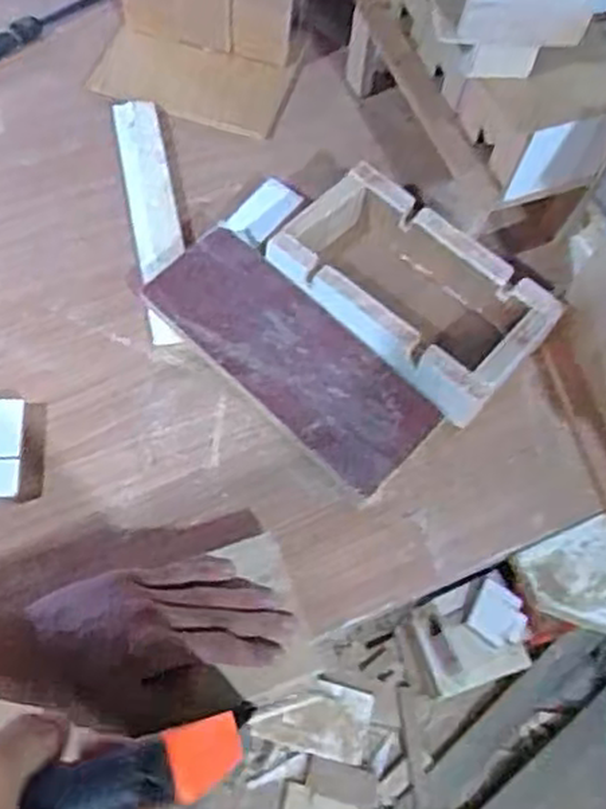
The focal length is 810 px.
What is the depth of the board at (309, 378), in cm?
63.0
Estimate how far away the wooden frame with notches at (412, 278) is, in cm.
65.8
